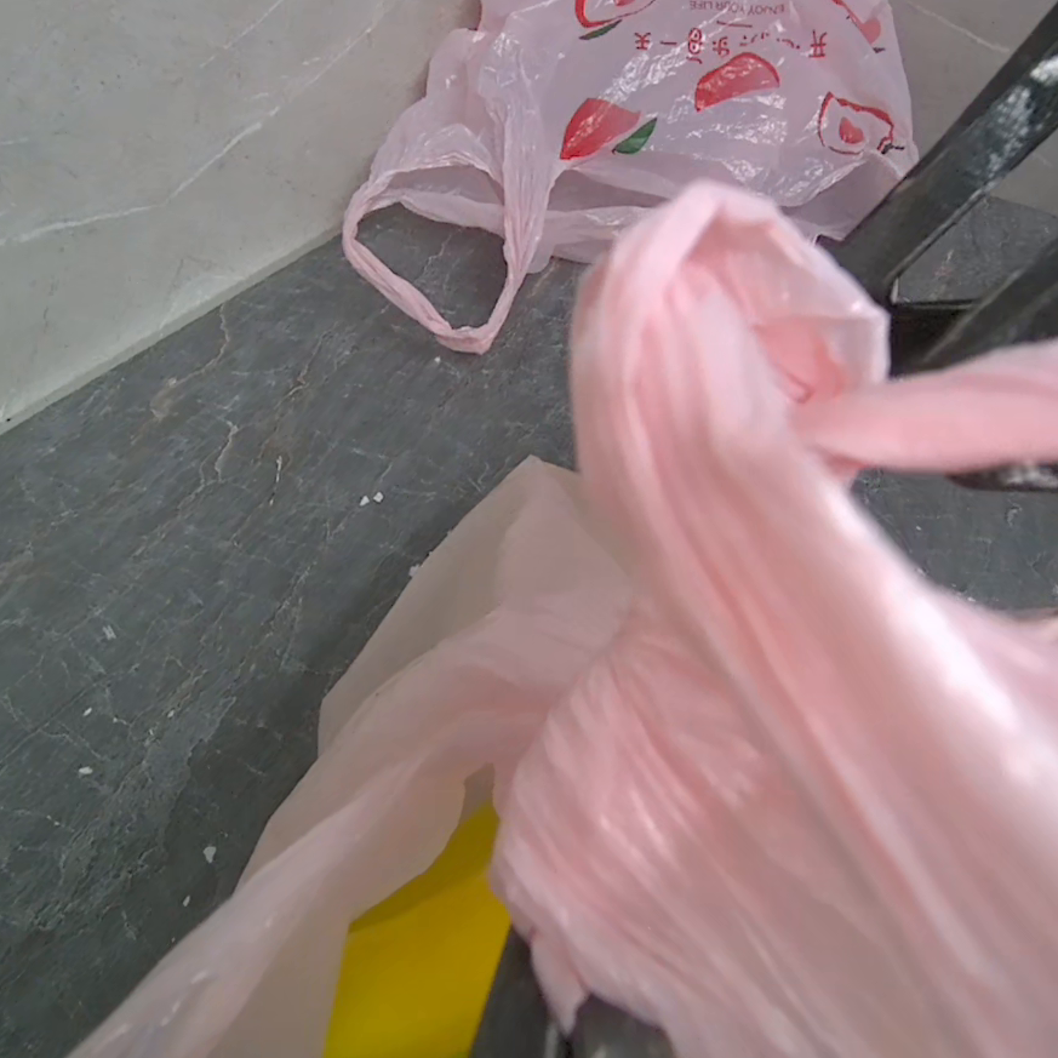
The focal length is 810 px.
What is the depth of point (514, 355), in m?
0.497
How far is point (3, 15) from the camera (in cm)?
42.7
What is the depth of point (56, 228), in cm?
48.5
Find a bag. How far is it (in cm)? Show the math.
Pixel: (658, 62)
Endpoints: (359, 189), (892, 18)
Span in pixels = √((892 - 359)² + (189 - 18)²) = 560 px
Actual span ≈ 38.6 cm
Distance from the camera = focal length · actual span / span in pixels = 810 · 38.6 / 560 = 55.8 cm
